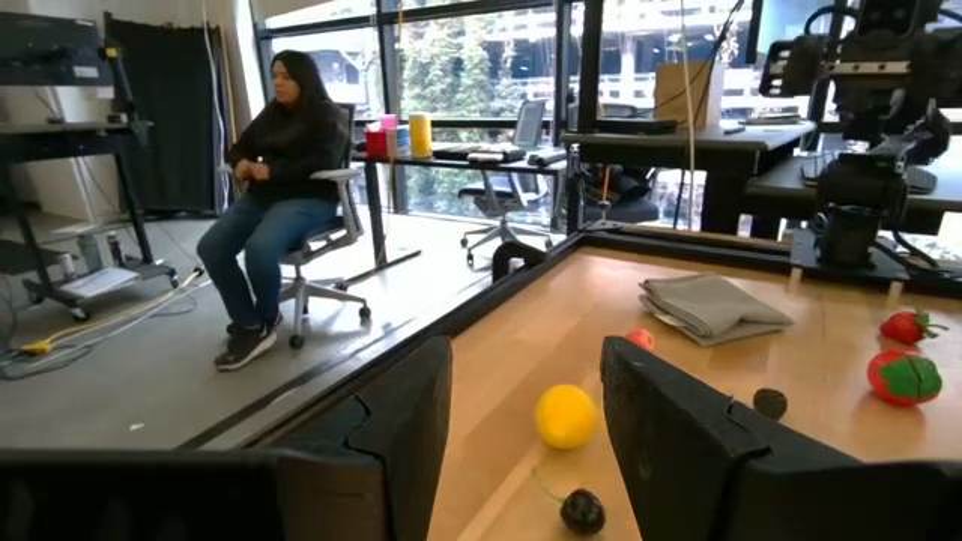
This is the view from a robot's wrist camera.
Query: In the gripper frame, how far must I translate up or down so I'm aligned with the yellow lemon?
1. 15.5 cm down
2. 15.5 cm up
Result: 1
Query: How big is the sideways gap from the hand to the yellow lemon, and which way?
1. 4.7 cm to the right
2. 4.7 cm to the left
Result: 1
Query: How far does the hand need to go straight ahead to be even with the yellow lemon?
1. 6.4 cm
2. 19.5 cm
3. 11.2 cm
4. 34.2 cm
Result: 2
